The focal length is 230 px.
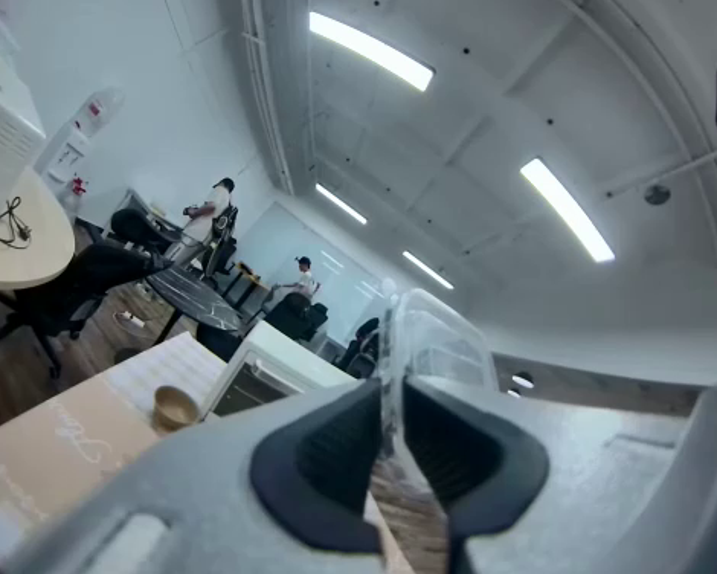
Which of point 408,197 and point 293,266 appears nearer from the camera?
point 408,197

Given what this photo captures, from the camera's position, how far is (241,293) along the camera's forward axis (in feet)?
13.980

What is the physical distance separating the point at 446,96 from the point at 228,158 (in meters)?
3.313

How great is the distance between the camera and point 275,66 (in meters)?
2.325

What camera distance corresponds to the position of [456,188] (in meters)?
3.138

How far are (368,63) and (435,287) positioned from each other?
15.289ft

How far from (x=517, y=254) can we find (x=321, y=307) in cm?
388.0

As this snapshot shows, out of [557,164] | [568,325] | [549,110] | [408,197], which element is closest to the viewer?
[549,110]

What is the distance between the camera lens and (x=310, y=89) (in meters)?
2.158

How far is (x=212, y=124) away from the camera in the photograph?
8.056 feet

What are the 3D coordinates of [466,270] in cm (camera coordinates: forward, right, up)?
(474.0, 236.6, 33.0)

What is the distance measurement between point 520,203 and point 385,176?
2417 millimetres

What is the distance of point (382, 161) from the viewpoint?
3.629 m

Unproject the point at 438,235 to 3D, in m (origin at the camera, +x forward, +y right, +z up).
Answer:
(4.536, 1.667, 1.060)

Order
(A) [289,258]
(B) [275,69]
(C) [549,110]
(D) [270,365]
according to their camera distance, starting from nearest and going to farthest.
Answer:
1. (D) [270,365]
2. (C) [549,110]
3. (B) [275,69]
4. (A) [289,258]

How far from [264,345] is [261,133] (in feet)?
14.016

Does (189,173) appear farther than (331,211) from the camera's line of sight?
No

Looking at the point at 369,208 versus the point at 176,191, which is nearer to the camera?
the point at 176,191

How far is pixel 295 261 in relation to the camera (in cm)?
487.7

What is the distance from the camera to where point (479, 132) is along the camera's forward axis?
81.89 inches

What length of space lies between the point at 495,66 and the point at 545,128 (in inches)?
31.32

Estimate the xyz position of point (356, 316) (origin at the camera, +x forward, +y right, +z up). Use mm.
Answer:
(4984, -51, -645)

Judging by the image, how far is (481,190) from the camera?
2.848 metres
